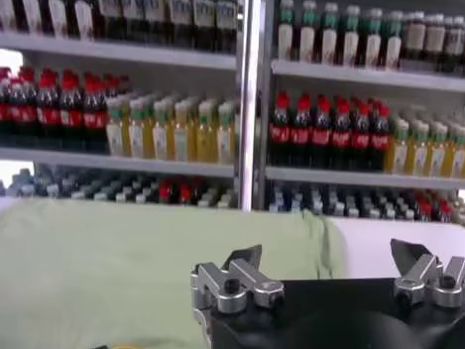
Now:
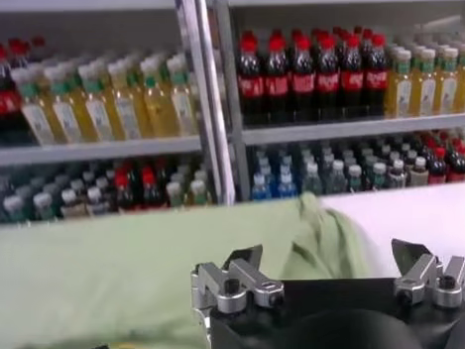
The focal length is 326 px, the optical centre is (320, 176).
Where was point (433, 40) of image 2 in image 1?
[430, 117]
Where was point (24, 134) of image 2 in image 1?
[102, 145]
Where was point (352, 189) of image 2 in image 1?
hidden
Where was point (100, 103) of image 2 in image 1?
[163, 130]
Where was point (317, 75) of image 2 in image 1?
[332, 132]
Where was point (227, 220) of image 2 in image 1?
[252, 219]
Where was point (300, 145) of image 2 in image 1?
[311, 186]
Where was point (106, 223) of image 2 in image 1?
[174, 209]
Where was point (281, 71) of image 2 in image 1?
[304, 125]
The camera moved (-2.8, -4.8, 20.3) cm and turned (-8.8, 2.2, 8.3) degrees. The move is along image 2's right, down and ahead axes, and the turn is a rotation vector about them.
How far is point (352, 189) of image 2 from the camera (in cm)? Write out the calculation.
In image 1: hidden, so can't triangulate
Depth ≈ 104.4 cm
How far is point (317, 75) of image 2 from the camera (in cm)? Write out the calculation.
In image 1: (332, 132)
Lens distortion: small
Without the rotation = (332, 132) rotated by (8.8, -2.2, -8.3) degrees = (309, 79)
Parallax in x = 309 − 317 = -8 px, too small to triangulate
Depth ≈ 91.3 cm
